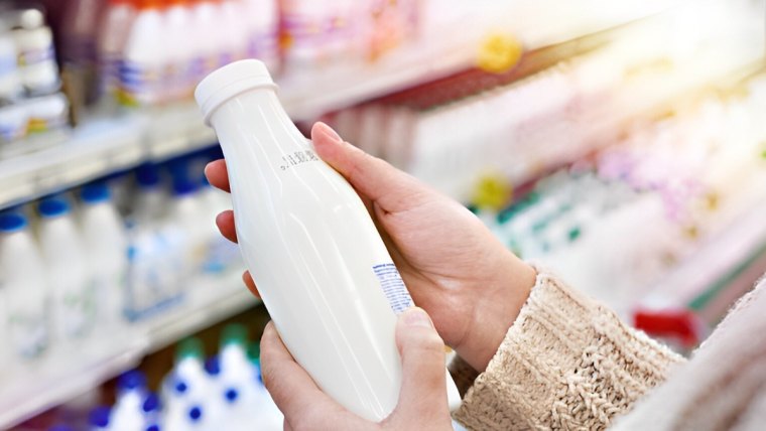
measured depth of the white bottle cap seen at column 231, row 84 (inches) ... 25
farther one between pixel column 383, row 346 and pixel column 72, row 229 ... pixel column 72, row 229
distance from camera to pixel column 475, row 247 (inches) ... 28
pixel column 78, row 131 camera depth (inches) ... 32
point-to-point distance pixel column 72, row 229–the white bottle cap seen at column 231, row 84 (inches) ... 11
d(pixel column 383, row 346, pixel column 475, row 247) (inches) ... 6
